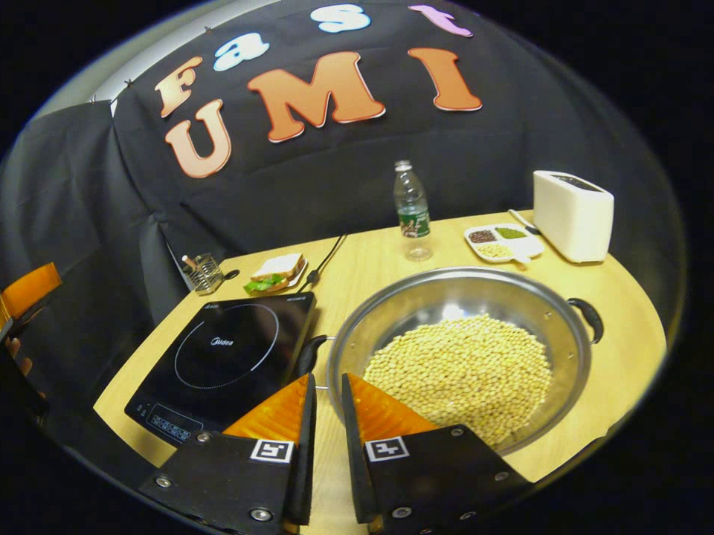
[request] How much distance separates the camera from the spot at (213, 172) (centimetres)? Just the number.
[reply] 68.2
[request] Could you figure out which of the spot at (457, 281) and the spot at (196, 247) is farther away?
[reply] spot at (196, 247)
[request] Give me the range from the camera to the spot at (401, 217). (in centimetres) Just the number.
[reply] 47.2
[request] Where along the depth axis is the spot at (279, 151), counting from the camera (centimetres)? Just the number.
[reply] 64.2
